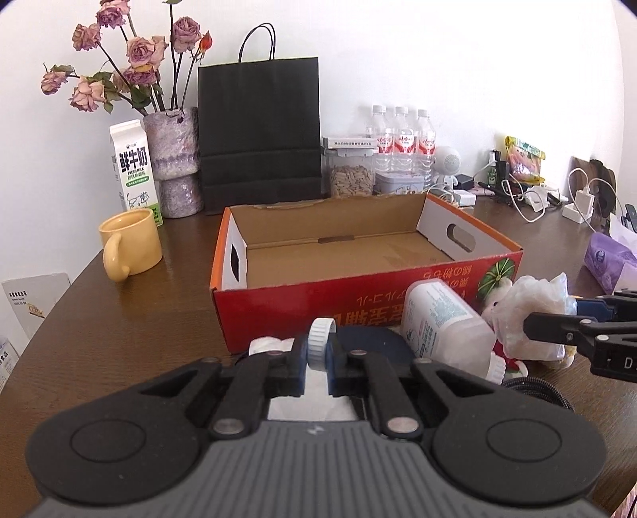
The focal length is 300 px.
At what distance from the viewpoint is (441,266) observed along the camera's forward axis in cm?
25.5

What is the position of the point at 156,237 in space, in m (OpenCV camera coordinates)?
(-0.251, -0.044, 0.418)

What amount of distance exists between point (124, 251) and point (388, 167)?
60.2 cm

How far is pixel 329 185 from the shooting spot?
0.66 m

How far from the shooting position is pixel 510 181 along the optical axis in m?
0.76

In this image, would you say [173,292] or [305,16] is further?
[305,16]

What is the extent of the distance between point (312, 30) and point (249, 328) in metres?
0.69

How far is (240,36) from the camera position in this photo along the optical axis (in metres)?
0.53

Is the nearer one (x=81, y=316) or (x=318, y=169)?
(x=81, y=316)

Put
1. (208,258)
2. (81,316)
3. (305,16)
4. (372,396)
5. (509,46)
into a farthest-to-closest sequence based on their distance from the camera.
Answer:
(509,46)
(305,16)
(208,258)
(81,316)
(372,396)

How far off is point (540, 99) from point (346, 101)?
0.74 metres

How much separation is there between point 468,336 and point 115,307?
1.281 ft

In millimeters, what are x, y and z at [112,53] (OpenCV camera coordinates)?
(-512, -530, 464)

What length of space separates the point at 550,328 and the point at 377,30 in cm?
76.3

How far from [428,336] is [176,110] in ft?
1.95

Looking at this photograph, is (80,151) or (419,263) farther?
(80,151)

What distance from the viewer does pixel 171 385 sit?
7.6 centimetres

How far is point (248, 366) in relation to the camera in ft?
0.29

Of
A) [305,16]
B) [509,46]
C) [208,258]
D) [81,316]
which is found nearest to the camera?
[81,316]

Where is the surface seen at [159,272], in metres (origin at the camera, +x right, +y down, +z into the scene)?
(-0.233, 0.009, 0.398)

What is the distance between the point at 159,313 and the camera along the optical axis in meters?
0.31

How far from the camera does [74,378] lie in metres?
0.21

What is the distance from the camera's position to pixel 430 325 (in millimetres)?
205
